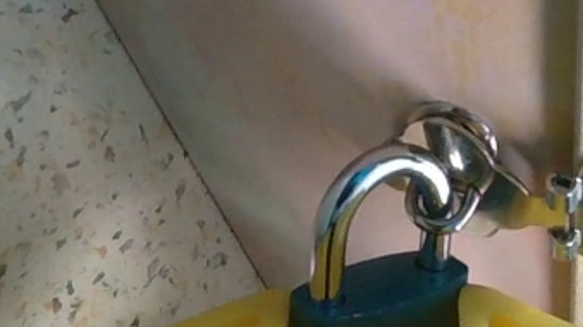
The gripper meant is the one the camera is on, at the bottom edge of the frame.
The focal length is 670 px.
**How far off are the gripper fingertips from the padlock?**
1.2 cm.

